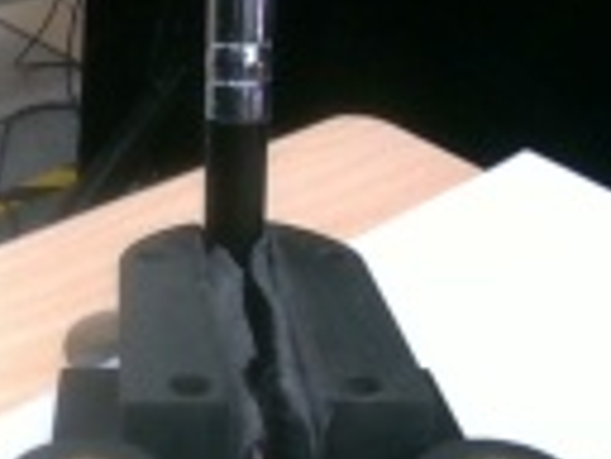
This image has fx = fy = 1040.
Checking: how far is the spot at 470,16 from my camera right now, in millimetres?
Roughly 970 mm
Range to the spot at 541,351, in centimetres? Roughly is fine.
Roughly 40 cm
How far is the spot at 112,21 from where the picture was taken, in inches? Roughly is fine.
Roughly 53 in
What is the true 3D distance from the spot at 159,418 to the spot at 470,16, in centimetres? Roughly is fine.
Roughly 93 cm
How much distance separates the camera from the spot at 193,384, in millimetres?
Roughly 80 mm
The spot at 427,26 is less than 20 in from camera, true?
No
